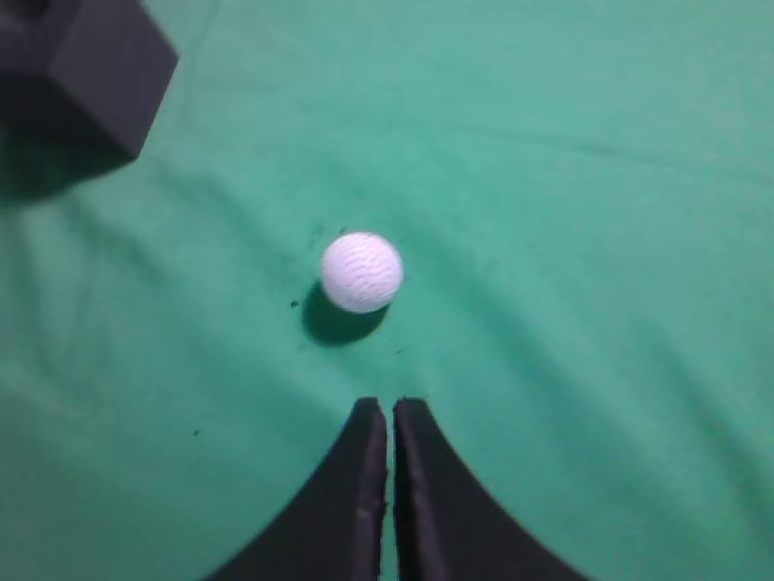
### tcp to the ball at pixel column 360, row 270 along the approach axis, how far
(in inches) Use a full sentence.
For the fingertips to be even with the ball at pixel column 360, row 270, the arm must advance 6.0 in.

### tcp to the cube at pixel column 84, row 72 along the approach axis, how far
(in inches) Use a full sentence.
For the fingertips to be even with the cube at pixel column 84, row 72, the arm must advance 8.0 in.

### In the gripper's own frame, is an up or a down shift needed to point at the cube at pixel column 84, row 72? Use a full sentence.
In the gripper's frame, the vertical direction toward the cube at pixel column 84, row 72 is up.

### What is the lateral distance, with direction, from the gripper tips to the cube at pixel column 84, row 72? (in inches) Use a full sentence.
The side offset from the fingertips to the cube at pixel column 84, row 72 works out to 5.5 in left.

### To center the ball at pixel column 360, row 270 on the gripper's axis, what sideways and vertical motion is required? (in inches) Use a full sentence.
The sideways and vertical offset from the gripper's axis to the ball at pixel column 360, row 270 is 0.3 in left and 1.7 in down.

